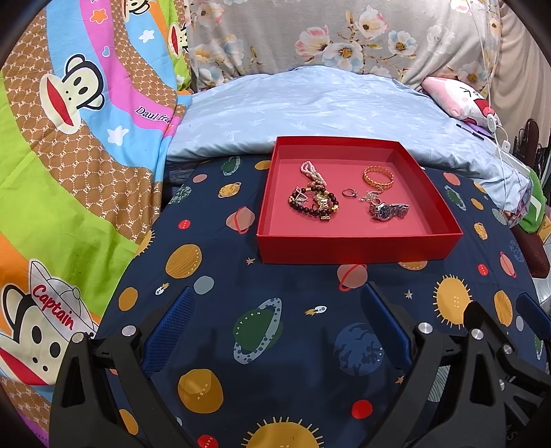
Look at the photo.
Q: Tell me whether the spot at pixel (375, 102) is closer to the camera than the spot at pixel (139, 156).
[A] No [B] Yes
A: [A]
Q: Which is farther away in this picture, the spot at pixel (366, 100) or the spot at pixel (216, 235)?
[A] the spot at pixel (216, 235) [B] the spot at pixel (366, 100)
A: [B]
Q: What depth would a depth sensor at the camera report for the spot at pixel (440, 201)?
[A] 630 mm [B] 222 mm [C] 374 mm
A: [B]
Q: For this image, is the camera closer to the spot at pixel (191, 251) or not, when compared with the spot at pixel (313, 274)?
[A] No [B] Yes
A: [A]
